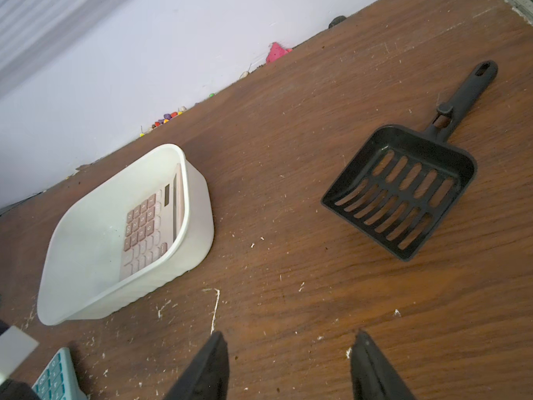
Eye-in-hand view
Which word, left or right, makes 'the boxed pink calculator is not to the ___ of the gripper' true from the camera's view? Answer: right
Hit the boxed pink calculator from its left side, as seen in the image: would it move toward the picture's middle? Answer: yes
